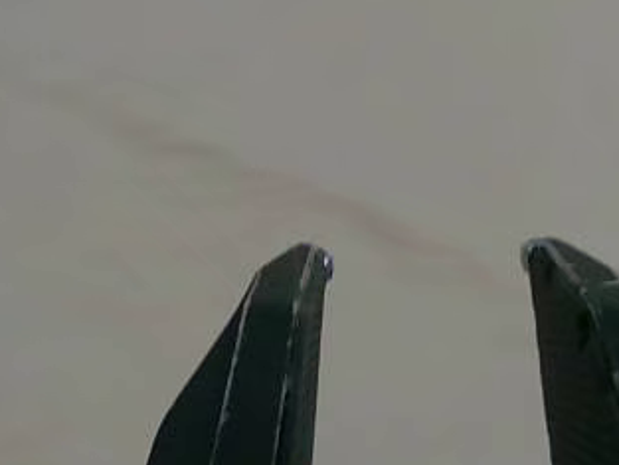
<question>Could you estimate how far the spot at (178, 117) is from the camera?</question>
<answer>566 millimeters, roughly.</answer>
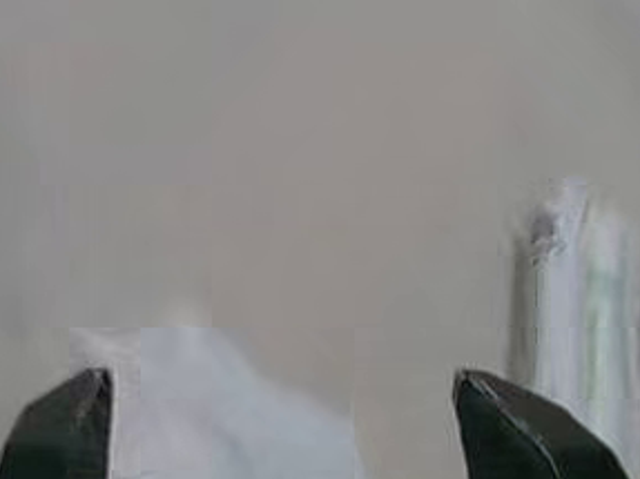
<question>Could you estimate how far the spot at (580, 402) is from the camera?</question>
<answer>241 millimeters, roughly.</answer>
